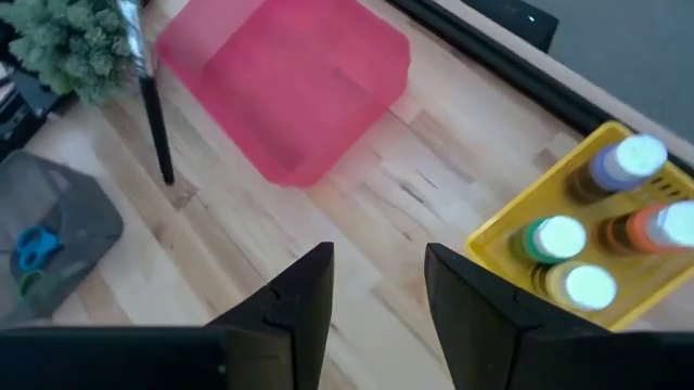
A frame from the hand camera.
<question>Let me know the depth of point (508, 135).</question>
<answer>34.9 cm.</answer>
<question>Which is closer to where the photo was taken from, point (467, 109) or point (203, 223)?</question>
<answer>Point (467, 109).</answer>
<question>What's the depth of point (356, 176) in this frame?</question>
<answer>38.5 cm.</answer>
